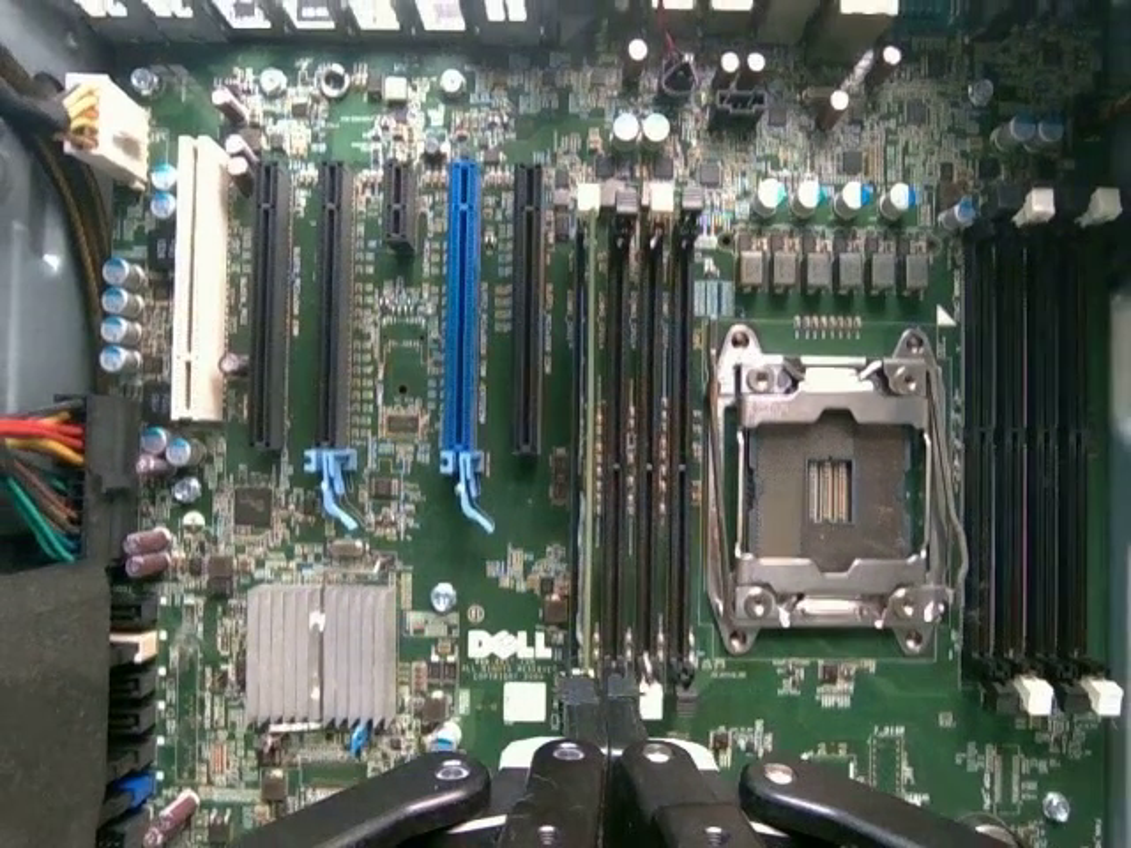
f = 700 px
**Drawing a vertical line through the heatsink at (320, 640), how many of the CPU socket and the heatsink lie strictly to its right in the picture: one or none?**
one

**If the hand sits mid-frame, which side of it, left or right, has more room to spare because of the heatsink?**
right

**A horizontal line sweeps down the photo from the top edge. Which of the CPU socket or the heatsink does it touch first?**
the CPU socket

**Suppose the robot wants the CPU socket dead centre in its view. Should it rotate the camera left or right?**
right

